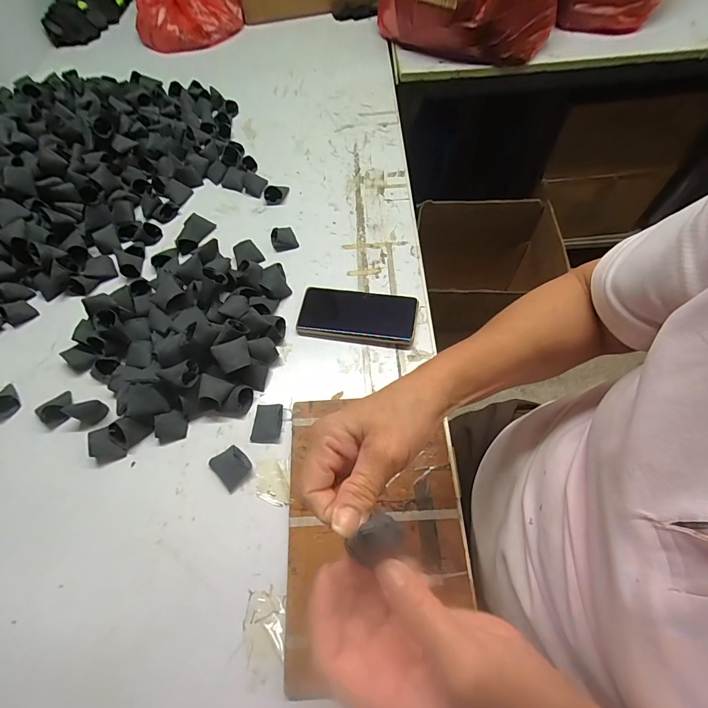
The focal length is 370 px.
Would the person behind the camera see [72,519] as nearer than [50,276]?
Yes

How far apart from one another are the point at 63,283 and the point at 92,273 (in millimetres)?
41

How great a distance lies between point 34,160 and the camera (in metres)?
0.607

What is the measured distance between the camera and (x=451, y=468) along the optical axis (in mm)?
418

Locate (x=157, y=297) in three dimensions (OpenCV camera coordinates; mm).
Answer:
(-269, -77, 513)

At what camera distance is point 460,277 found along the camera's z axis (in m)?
1.351

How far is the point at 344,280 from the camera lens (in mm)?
564

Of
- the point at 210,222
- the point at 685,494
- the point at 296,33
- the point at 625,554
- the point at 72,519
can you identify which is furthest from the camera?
the point at 296,33

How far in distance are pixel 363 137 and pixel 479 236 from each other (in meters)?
0.587

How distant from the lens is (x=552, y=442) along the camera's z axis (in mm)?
346

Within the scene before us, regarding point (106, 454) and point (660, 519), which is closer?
point (660, 519)

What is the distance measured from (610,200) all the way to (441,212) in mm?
567

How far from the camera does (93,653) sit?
360 millimetres

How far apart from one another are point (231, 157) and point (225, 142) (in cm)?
6.5

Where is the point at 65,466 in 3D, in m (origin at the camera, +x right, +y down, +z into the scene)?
(-0.347, 0.135, 0.451)

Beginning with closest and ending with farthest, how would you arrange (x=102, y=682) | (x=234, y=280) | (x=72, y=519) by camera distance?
1. (x=102, y=682)
2. (x=72, y=519)
3. (x=234, y=280)

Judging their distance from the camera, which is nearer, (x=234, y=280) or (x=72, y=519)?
(x=72, y=519)

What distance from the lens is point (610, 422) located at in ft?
0.847

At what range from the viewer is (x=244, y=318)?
493mm

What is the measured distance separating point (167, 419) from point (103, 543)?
0.471 ft

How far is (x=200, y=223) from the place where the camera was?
2.024 ft

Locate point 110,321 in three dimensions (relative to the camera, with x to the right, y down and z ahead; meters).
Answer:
(-0.315, -0.042, 0.484)
